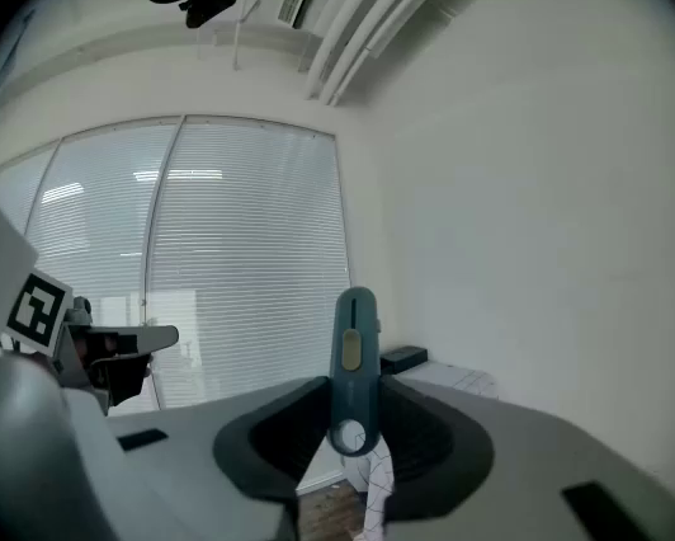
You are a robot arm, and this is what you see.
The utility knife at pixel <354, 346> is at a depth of 105 mm.
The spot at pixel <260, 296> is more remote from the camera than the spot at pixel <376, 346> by 812 mm.
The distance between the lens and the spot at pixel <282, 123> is 1135 mm.
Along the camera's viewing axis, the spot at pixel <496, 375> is 557 mm out.
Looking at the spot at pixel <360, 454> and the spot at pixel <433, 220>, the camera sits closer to the spot at pixel <360, 454>.
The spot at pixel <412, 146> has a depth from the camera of 977 mm.
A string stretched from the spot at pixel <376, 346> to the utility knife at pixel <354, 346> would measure 13 mm.
